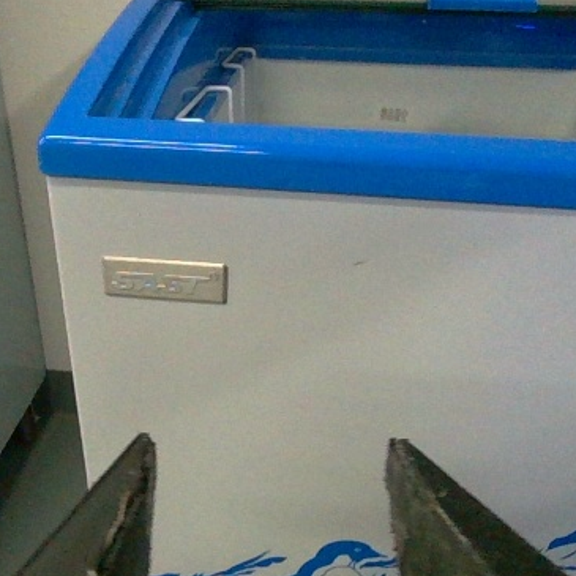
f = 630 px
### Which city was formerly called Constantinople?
Istanbul

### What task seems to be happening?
The gripper seems to be facing a chest freezer, perhaps to reach into it or operate it, but the exact task isn't clear.

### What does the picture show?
It shows a white and blue chest freezer seen from behind two dark gripper fingers.

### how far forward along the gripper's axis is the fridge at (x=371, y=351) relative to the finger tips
Looks like 22.6 cm.

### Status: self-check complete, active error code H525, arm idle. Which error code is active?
Error code H525

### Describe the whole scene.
A white chest freezer with a bright blue rim fills most of the view, with a metal brand plate on its front and blue decoration near the bottom. White wire frames are visible inside at the left, and a pale wall and a grey surface are beside it. Two dark gripper fingers show at the bottom edge.

